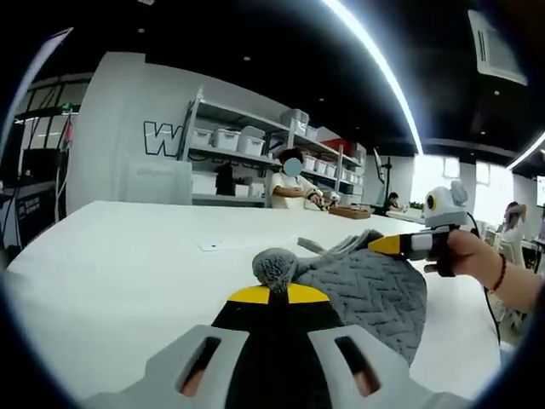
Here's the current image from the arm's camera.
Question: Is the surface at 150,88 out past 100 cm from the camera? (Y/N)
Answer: Y

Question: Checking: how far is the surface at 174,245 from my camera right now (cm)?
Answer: ~29.9 cm

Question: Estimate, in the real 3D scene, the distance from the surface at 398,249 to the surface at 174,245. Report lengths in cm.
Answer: ~37.2 cm

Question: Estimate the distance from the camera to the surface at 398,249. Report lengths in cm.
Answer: ~19.2 cm

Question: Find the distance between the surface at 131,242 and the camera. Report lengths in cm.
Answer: ~25.5 cm

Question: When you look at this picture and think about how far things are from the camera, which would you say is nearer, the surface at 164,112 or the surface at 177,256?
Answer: the surface at 177,256

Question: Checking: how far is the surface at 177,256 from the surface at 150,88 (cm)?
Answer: ~260.8 cm

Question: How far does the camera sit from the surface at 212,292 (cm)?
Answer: ~20.0 cm

